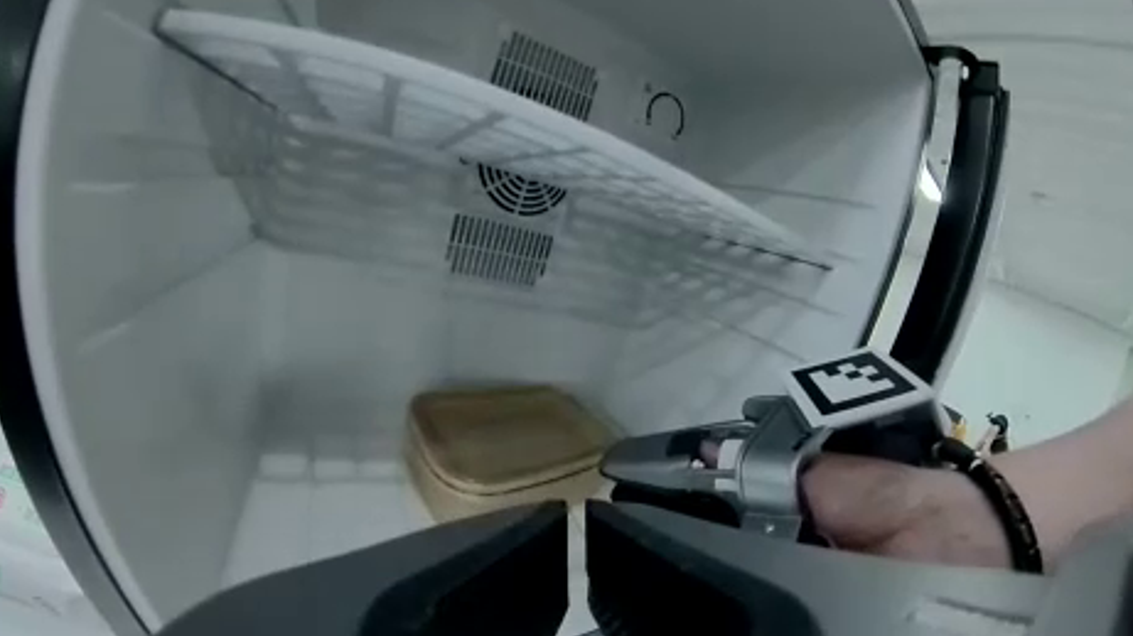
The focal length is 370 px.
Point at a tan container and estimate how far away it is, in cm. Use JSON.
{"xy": [482, 450], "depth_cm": 24.1}
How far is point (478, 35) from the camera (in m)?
0.23
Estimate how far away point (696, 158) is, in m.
0.34
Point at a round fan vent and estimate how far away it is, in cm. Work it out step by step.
Location: (514, 192)
Edges: (483, 183), (553, 207)
Apparent span = √((553 − 483)² + (207 − 183)²) = 74 px
True span ≈ 5.9 cm
Depth = focal length × true span / apparent span = 370 × 5.9 / 74 = 29.5 cm
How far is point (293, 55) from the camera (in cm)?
7.8
